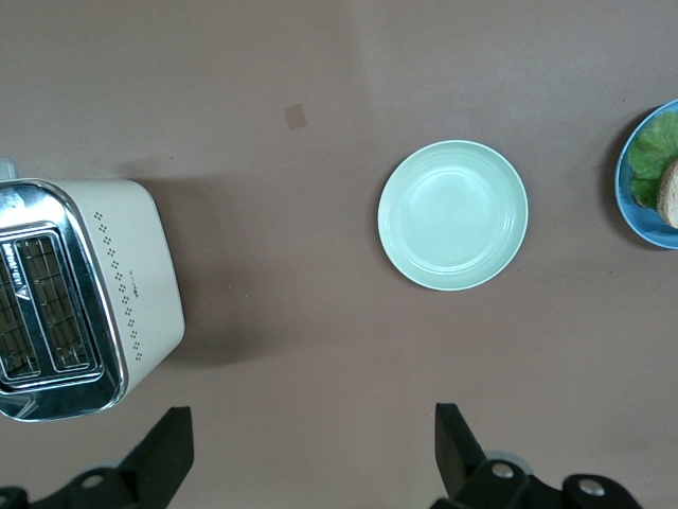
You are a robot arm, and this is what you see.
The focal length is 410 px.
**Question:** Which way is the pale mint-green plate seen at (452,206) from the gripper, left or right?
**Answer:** right

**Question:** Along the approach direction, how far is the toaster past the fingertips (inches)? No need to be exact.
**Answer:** about 10 inches

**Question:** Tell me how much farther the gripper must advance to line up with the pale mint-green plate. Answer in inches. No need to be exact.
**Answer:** about 16 inches

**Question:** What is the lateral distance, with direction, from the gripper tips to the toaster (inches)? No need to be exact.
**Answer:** 10 inches to the left

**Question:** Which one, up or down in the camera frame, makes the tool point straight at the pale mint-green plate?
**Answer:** up

